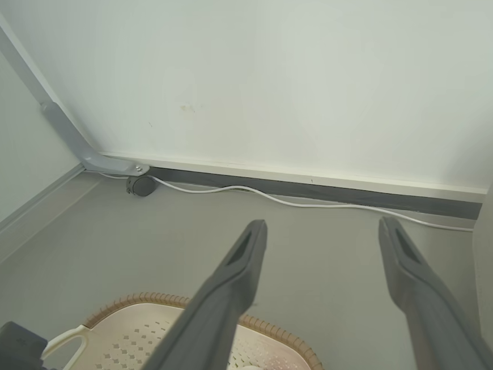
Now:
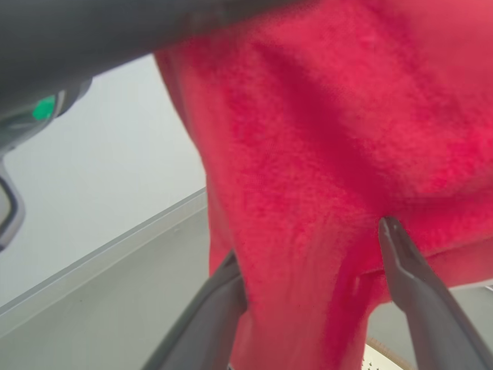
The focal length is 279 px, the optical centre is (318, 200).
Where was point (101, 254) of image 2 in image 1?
out of view
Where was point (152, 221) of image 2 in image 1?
out of view
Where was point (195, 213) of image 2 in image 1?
[19, 224]
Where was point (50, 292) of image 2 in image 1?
out of view
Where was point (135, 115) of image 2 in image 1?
out of view
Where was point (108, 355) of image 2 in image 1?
out of view
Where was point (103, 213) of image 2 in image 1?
out of view
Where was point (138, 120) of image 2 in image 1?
out of view
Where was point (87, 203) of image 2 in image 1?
out of view
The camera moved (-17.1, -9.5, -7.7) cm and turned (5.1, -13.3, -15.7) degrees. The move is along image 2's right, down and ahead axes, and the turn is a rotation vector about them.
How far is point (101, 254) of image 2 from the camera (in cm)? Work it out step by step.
Match in image 1: out of view, so can't triangulate
Depth by eye ≈ 68.2 cm
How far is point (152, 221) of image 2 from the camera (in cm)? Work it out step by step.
Match in image 1: out of view, so can't triangulate
Depth by eye ≈ 75.8 cm
